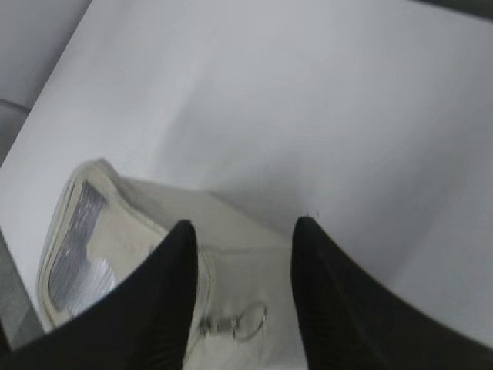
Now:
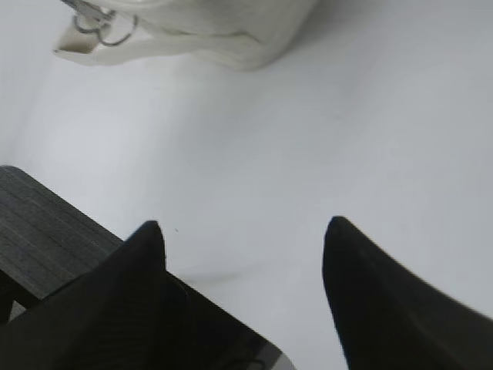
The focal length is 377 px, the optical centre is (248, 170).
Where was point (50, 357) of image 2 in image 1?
on the gripper
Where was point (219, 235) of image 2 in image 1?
out of view
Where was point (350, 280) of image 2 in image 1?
on the gripper
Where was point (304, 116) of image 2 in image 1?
out of view
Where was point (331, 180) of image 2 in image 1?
out of view
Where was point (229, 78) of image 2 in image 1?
out of view
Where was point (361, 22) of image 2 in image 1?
out of view
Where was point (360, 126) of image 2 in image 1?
out of view
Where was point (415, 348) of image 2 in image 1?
on the gripper
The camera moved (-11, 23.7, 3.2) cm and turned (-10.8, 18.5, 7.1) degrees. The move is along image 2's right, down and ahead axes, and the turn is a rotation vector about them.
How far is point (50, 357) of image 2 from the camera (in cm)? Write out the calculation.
Same point in image 1: it moves with the camera, so can't triangulate
Depth by eye: about 5.8 cm
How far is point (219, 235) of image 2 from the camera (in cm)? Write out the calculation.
Same point in image 1: out of view, so can't triangulate
Depth by eye: about 29.0 cm
